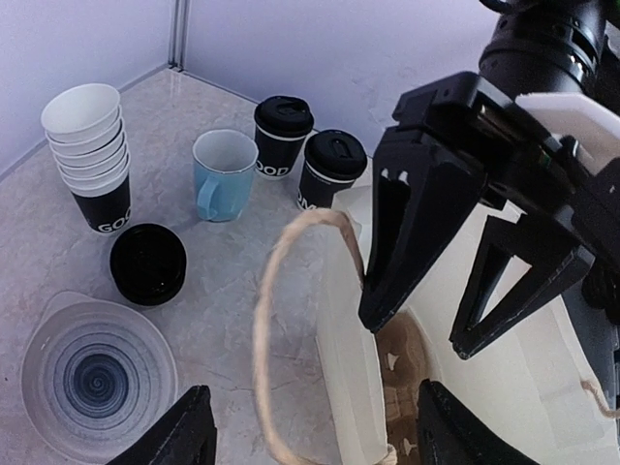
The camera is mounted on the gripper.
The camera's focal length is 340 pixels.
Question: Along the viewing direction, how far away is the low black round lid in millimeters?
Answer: Estimated at 368 mm.

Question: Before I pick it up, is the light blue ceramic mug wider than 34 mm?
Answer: yes

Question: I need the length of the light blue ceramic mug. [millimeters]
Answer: 125 mm end to end.

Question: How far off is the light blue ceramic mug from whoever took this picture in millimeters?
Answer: 390 mm from the camera.

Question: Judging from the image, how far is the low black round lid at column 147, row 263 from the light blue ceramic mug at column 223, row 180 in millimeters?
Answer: That's roughly 133 mm.

